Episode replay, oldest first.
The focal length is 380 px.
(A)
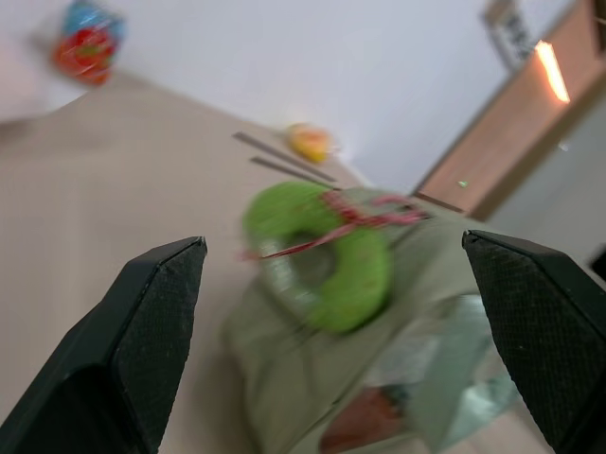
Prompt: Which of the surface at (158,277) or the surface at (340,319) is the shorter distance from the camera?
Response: The surface at (158,277)

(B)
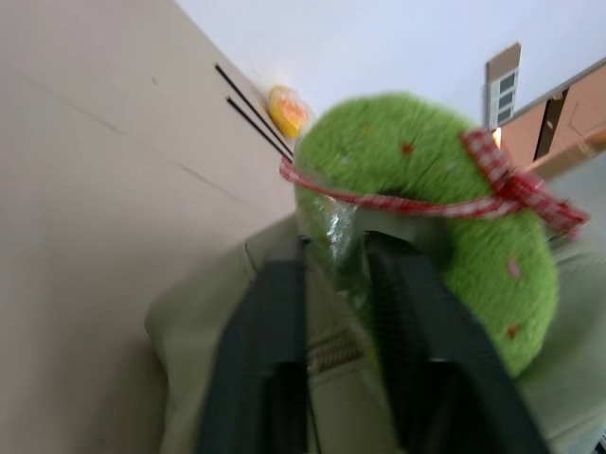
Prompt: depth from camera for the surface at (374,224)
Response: Roughly 4 inches

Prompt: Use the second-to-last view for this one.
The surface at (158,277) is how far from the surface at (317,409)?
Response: Roughly 5 inches

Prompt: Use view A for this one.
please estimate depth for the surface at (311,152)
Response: Roughly 30 inches

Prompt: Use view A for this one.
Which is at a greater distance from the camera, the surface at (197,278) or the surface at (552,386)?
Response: The surface at (197,278)

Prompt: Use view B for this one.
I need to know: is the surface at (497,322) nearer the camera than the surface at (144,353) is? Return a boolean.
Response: True

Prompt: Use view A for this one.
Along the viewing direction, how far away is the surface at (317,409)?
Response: Roughly 6 inches

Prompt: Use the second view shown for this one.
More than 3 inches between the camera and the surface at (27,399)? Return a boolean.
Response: True

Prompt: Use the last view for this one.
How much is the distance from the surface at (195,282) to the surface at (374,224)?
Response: Roughly 3 inches

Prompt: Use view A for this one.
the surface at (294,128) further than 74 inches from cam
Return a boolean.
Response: False

